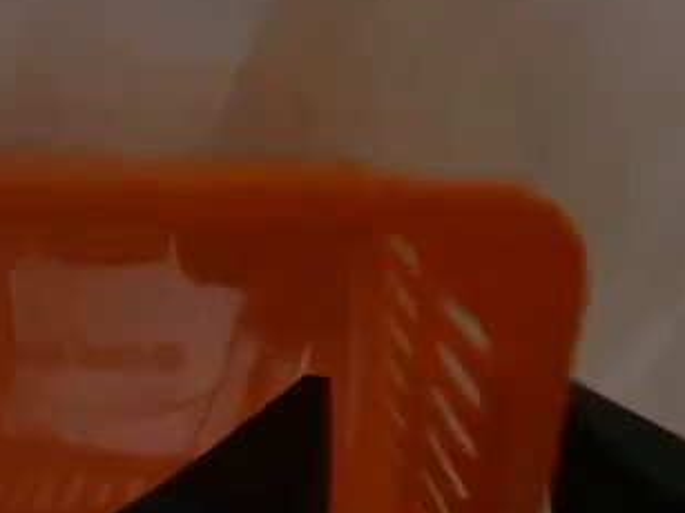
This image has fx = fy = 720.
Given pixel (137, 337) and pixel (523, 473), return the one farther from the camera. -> pixel (137, 337)
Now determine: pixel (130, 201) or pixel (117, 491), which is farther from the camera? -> pixel (117, 491)
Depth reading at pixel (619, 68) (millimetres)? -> 120mm
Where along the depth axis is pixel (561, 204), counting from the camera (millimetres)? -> 128mm
